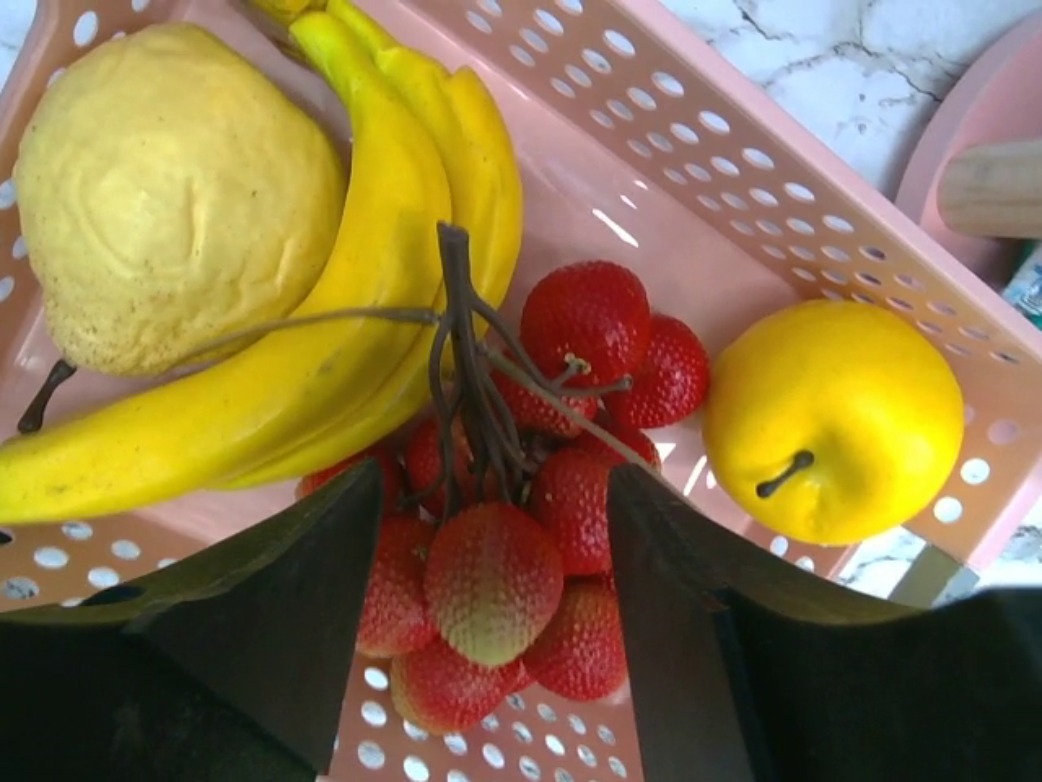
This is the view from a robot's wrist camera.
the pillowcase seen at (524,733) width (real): not in frame
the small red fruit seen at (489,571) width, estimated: 36 millimetres
